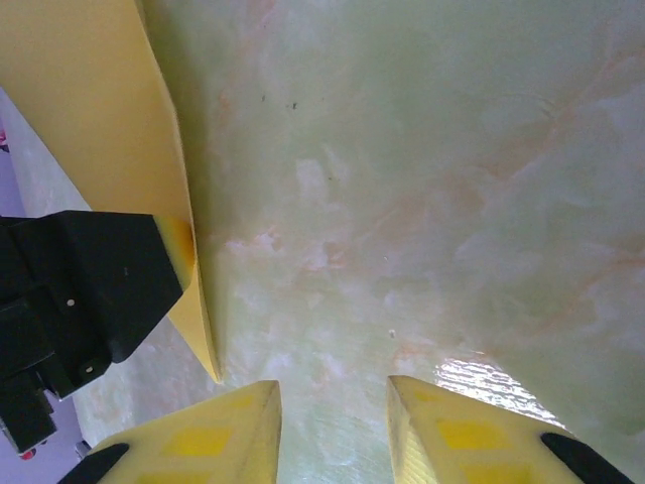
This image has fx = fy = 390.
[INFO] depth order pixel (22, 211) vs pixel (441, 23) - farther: pixel (22, 211)
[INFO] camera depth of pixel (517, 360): 0.094 m
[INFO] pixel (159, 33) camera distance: 0.184 m
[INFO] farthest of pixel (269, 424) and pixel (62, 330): pixel (62, 330)
